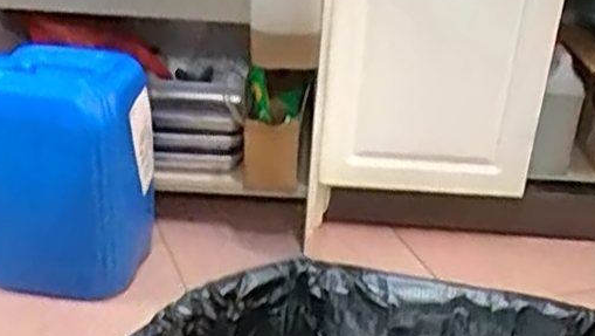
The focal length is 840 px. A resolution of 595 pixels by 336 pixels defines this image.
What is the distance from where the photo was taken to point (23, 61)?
1521 millimetres

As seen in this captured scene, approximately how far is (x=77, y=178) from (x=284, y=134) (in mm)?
415

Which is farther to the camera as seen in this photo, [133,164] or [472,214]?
[472,214]

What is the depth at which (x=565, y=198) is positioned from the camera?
178.6 cm

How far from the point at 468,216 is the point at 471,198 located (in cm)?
7.8

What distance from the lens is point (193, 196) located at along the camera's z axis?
1736 millimetres

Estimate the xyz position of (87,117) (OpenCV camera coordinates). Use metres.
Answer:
(-0.356, -0.085, 1.422)

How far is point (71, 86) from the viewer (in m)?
1.447

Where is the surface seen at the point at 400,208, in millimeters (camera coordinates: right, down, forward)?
(216, 86, 1756)

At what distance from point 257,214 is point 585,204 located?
686 millimetres

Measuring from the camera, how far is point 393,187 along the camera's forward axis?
5.694ft

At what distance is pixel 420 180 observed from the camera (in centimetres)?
169.5

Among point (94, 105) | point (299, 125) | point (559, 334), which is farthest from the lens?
point (299, 125)

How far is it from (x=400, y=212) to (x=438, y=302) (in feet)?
4.154

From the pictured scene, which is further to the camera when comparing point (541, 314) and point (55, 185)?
point (55, 185)

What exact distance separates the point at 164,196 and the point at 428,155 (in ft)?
1.829

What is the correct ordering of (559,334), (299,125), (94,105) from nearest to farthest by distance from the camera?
(559,334) < (94,105) < (299,125)

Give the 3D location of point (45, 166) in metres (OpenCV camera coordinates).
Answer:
(-0.439, -0.002, 1.461)

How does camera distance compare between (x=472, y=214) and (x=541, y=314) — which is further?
(x=472, y=214)

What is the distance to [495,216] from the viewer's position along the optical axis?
178.4cm

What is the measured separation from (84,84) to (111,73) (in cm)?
5.5

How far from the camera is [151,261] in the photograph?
171.7 cm

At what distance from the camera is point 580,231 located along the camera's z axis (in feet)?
5.958
